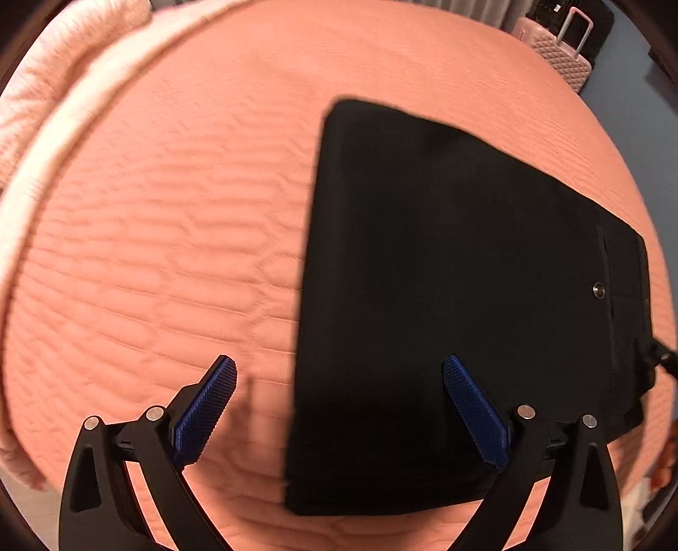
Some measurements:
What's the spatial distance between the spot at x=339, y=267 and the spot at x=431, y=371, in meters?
Estimated: 0.068 meters.
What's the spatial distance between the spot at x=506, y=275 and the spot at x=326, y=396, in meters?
Estimated: 0.126 meters.
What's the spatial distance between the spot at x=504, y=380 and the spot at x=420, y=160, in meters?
Estimated: 0.148 meters.
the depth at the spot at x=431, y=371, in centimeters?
11.7 centimeters from the camera.
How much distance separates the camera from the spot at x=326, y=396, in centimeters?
Its depth is about 11.0 centimeters.
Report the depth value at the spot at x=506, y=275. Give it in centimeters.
Around 13.9 centimeters.
